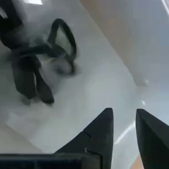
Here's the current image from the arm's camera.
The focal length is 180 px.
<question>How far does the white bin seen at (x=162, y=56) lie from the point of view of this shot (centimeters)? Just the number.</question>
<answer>15.5</answer>
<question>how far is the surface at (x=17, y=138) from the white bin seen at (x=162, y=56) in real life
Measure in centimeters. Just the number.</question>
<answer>14.2</answer>
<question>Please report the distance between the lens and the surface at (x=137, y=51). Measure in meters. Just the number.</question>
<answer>0.177</answer>
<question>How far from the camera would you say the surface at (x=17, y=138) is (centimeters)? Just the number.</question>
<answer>15.8</answer>
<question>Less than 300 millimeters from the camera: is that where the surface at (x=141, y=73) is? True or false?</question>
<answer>True.</answer>
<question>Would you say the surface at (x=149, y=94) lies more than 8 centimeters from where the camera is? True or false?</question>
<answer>True.</answer>
